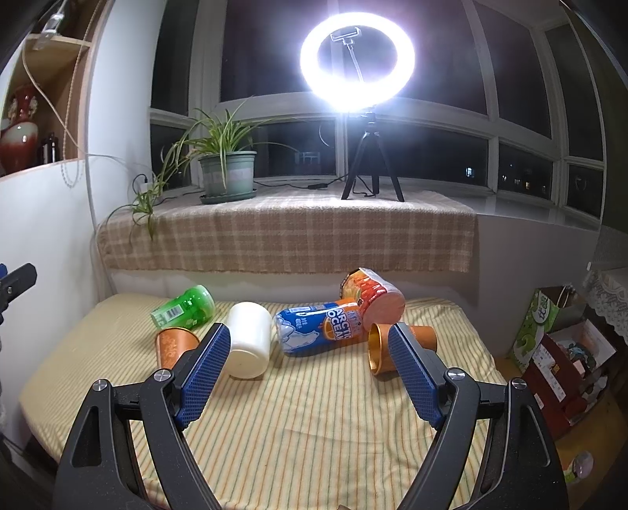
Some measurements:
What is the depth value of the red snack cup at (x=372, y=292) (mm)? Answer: It's 344mm away.
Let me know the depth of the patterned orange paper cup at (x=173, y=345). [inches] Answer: Around 10.4in.
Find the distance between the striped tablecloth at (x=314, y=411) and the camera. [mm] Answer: I'd say 245mm.
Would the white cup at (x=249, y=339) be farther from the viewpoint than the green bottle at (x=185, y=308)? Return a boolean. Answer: false
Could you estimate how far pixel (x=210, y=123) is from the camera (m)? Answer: Depth: 0.461m.
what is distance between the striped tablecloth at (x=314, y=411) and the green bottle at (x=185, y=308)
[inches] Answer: Roughly 10.7in in a straight line.
